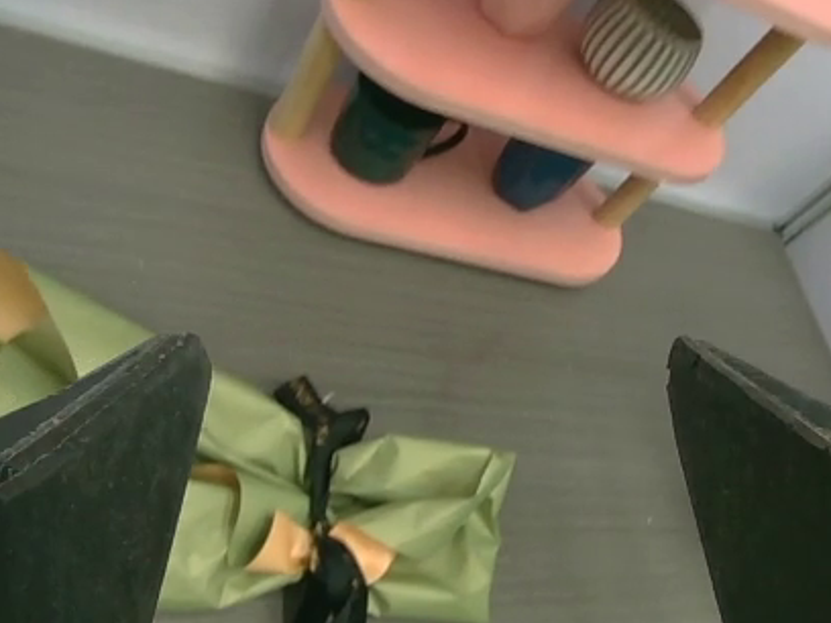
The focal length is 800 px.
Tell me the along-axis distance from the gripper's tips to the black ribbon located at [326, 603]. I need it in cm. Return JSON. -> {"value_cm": 6}
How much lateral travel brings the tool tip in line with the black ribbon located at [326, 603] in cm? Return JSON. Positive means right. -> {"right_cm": -7}
